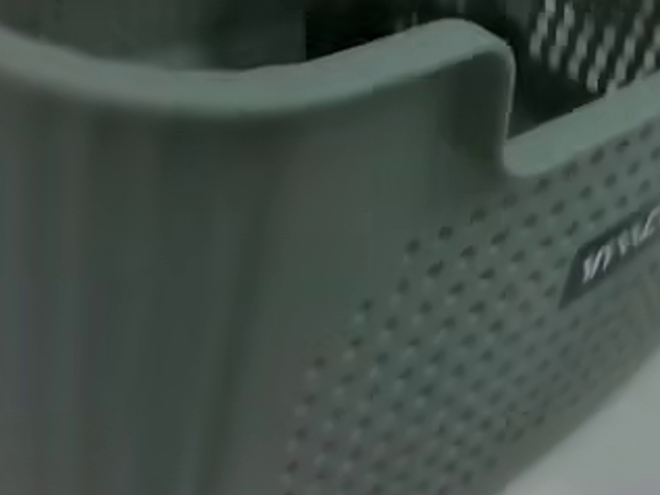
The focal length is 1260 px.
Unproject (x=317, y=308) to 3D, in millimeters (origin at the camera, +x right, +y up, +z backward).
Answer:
(-2, -11, -232)

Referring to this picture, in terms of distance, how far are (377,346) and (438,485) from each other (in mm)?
82

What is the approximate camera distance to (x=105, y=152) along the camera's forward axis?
0.612 feet

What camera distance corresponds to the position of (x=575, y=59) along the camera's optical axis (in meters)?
0.529

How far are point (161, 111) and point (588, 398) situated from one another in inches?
9.23

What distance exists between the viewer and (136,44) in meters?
0.522

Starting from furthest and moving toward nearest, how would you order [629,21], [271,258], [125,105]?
[629,21], [271,258], [125,105]

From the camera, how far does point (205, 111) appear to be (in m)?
0.182

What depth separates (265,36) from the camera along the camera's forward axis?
0.568 m

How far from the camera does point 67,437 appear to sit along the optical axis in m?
0.232

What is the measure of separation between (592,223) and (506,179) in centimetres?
6.3

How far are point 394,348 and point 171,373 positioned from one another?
0.057 meters

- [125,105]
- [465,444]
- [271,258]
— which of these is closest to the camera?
[125,105]

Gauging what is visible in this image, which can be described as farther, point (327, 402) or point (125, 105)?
point (327, 402)

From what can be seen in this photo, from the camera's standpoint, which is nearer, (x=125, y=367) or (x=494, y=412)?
(x=125, y=367)

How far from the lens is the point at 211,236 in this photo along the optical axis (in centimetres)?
20.2

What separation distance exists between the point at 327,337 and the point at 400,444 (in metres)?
0.060

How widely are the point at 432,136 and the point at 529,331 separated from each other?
10.5 centimetres

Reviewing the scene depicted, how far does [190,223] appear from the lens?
7.83 inches

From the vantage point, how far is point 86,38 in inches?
19.65

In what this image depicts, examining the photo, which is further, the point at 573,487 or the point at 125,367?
the point at 573,487

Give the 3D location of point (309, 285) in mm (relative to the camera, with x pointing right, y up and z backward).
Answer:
(-4, -7, -225)

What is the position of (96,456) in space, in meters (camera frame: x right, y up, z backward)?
(-0.043, -0.038, -0.234)
